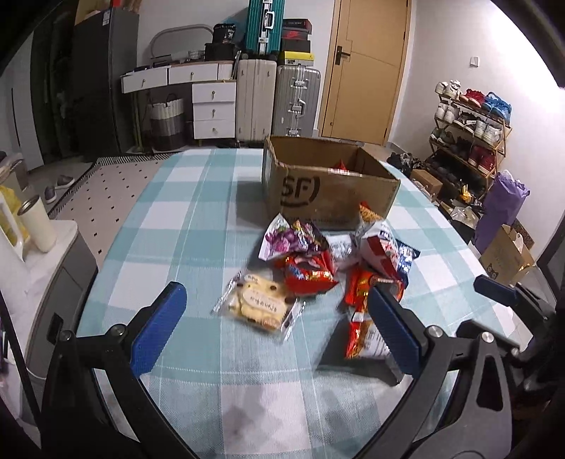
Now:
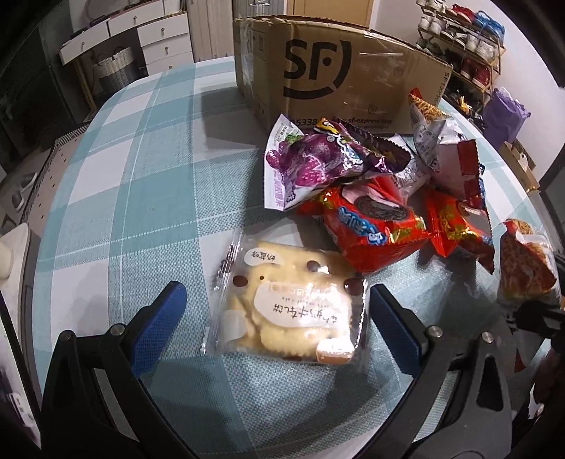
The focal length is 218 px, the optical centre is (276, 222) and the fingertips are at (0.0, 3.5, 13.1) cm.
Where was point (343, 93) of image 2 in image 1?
[314, 205]
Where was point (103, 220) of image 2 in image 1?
[167, 245]
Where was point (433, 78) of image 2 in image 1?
[381, 193]
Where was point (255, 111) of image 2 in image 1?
[267, 206]
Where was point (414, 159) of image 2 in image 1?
[351, 246]
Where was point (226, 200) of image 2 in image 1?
[241, 253]
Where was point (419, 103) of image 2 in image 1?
[362, 211]
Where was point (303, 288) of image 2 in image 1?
[266, 295]
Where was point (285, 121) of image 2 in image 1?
[280, 218]
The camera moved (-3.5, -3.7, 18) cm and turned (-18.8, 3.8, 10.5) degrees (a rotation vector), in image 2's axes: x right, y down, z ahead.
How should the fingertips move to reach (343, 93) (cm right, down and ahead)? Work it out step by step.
Match in image 1: (314, 205)
Lens distortion: too large to triangulate
Depth by eye ≈ 15.5 cm
Right of the camera ≈ 5.6 cm
Down from the camera ≈ -10.9 cm
From the fingertips = (right, down, depth) - fingertips = (5.6, -10.9, 15.5) - (0.0, 3.5, 13.1) = (5.6, -14.4, 2.4) cm
Between the fingers? no
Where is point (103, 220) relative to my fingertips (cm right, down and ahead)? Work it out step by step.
Match in image 1: (167, 245)
Lens distortion: too large to triangulate
Depth by eye ≈ 14.5 cm
Right of the camera ≈ -15.1 cm
Down from the camera ≈ -0.1 cm
From the fingertips = (right, down, depth) - fingertips = (-15.1, -0.1, 14.5) - (0.0, 3.5, 13.1) = (-15.1, -3.6, 1.4) cm
Between the fingers? no
